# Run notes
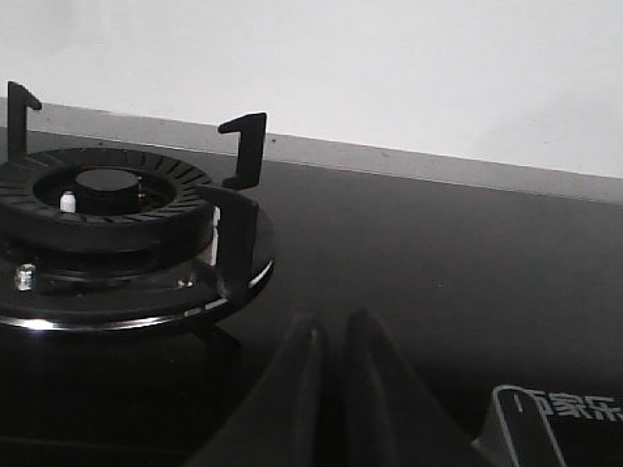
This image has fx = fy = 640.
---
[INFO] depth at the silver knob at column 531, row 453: 185 millimetres.
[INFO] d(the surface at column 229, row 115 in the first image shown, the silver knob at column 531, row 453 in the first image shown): 462 millimetres.
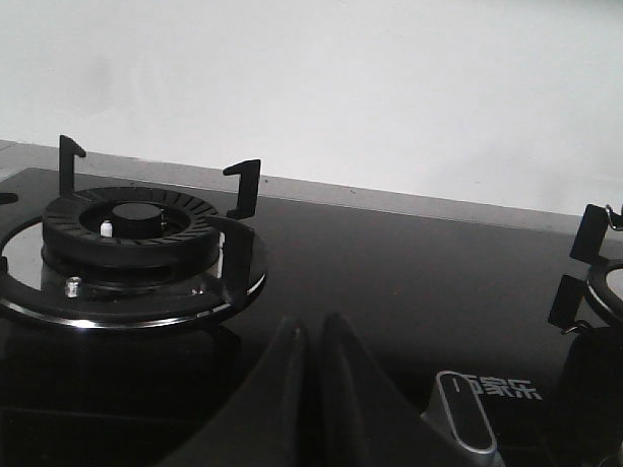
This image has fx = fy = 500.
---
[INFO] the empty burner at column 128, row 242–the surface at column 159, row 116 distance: 313 millimetres.
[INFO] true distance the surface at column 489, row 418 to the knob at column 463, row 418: 78 millimetres.
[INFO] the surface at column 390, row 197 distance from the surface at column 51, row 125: 401 millimetres.
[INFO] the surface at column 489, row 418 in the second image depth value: 253 millimetres.
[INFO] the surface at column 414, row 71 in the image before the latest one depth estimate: 573 millimetres.
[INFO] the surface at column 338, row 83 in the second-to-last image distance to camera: 577 millimetres.
